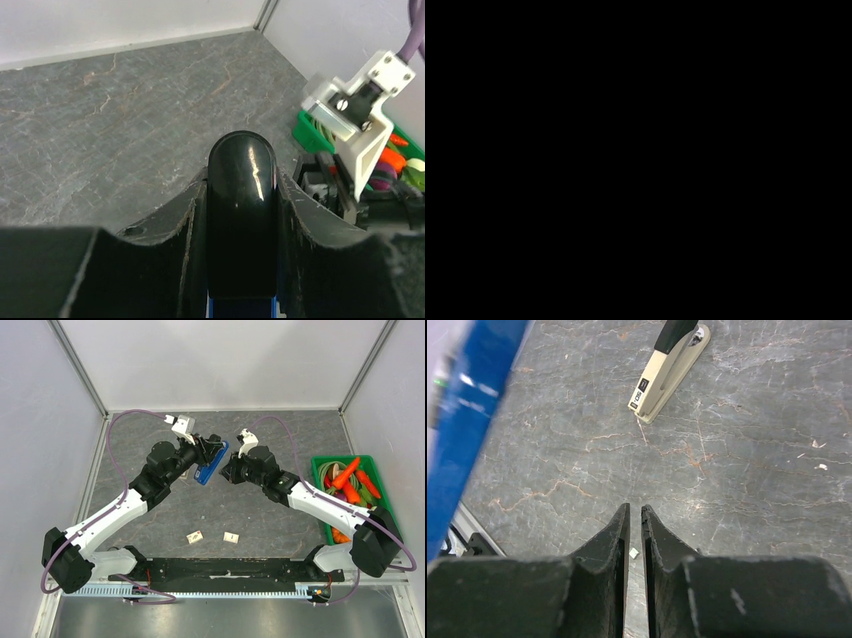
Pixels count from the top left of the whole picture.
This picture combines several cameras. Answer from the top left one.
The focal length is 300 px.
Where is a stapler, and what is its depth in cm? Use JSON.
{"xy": [240, 227], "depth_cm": 11.2}
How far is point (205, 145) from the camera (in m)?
0.546
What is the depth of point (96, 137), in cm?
47.3
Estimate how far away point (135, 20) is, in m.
0.611
